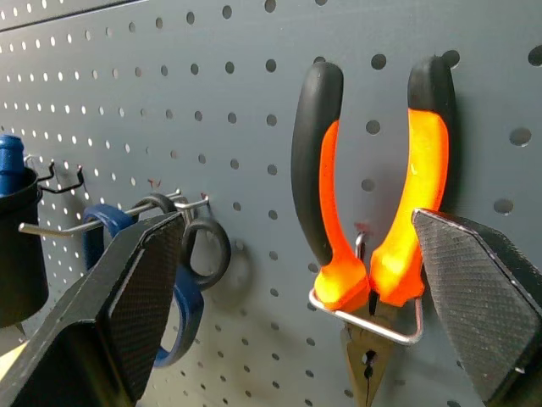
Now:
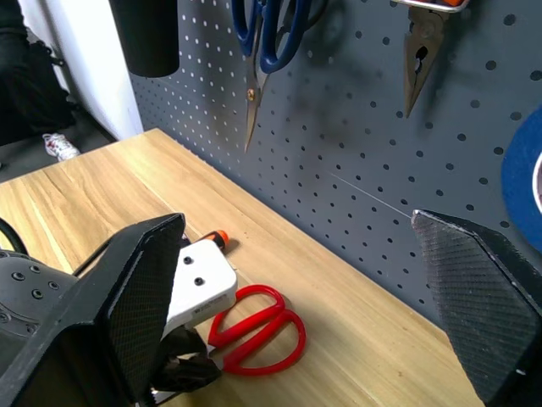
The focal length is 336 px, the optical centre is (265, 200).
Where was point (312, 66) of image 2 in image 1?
[221, 314]
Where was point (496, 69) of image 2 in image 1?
hidden
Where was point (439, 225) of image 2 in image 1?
on the gripper
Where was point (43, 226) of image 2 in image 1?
out of view
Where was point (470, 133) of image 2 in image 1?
out of view
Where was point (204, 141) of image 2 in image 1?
hidden
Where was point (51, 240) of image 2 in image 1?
out of view
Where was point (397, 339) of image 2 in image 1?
out of view
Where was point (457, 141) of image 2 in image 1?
out of view
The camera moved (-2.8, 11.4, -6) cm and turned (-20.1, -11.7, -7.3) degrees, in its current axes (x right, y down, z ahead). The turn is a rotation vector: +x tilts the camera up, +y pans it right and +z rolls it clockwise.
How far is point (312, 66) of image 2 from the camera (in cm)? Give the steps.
Match in image 1: (221, 314)
Lens distortion: small
With the camera's turn undone = (221, 314) rotated by (20.1, 11.7, 7.3) degrees = (285, 190)
Shift in y = 190 − 66 = 124 px
Pixels from centre = 190 − 200 = -10 px
Depth = (focal length × move down − pixels from centre × move ahead) / shift = (336 × 11.4 − (-10) × (-6)) / 124 = (3830.4 − 60) / 124 = 3770.4 / 124 = 30.4 cm
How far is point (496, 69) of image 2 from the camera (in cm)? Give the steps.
Match in image 1: hidden, so can't triangulate
Depth ≈ 19.8 cm
